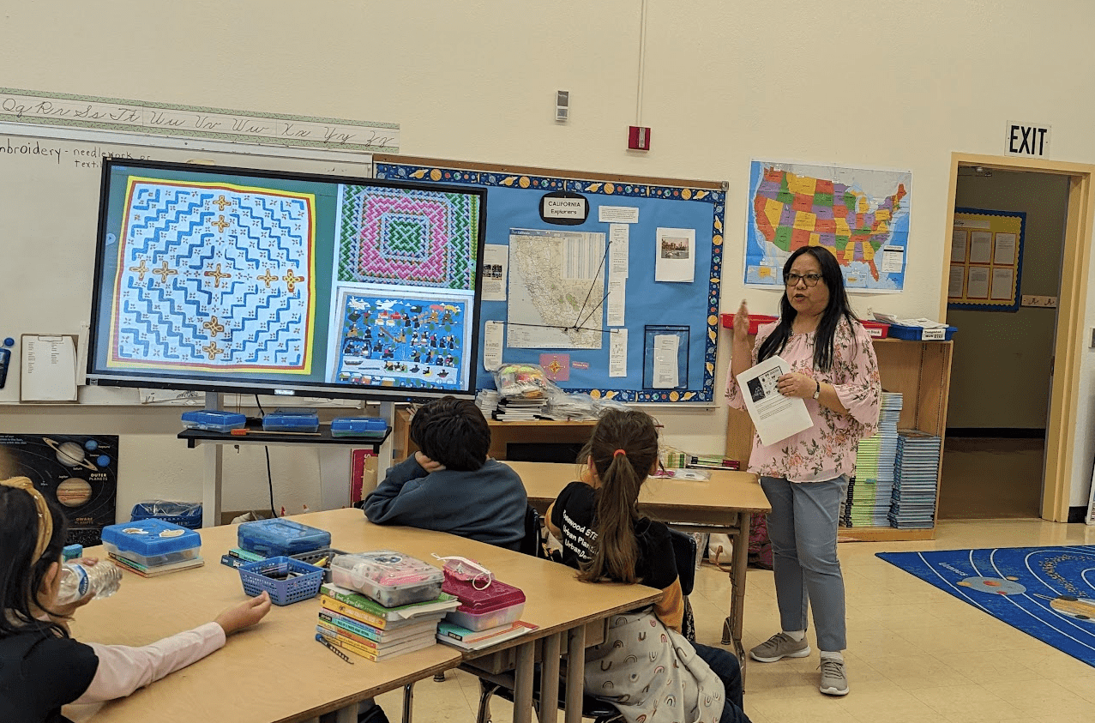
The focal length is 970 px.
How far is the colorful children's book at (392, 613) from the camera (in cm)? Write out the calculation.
Edge pixels: (323, 593), (460, 604)
True size ≈ 25.2 cm
Apparent size = √((460 − 323)² + (604 − 593)²) = 137 px
Distance from the camera = focal length × true size ÷ apparent size = 970 × 25.2 ÷ 137 = 178.4 cm
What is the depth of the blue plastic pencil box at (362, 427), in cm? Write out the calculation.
Edge pixels: (330, 427), (387, 427)
True size ≈ 20.6 cm
Apparent size = 387 − 330 = 57 px
Distance from the camera = focal length × true size ÷ apparent size = 970 × 20.6 ÷ 57 = 350.6 cm
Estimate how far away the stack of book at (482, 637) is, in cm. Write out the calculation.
Edge pixels: (437, 630), (537, 628)
True size ≈ 18.7 cm
Apparent size = √((537 − 437)² + (630 − 628)²) = 100 px
Distance from the camera = focal length × true size ÷ apparent size = 970 × 18.7 ÷ 100 = 181.4 cm
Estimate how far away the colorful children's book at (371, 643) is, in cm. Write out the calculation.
Edge pixels: (316, 630), (435, 633)
True size ≈ 21.6 cm
Apparent size = √((435 − 316)² + (633 − 630)²) = 119 px
Distance from the camera = focal length × true size ÷ apparent size = 970 × 21.6 ÷ 119 = 176.1 cm
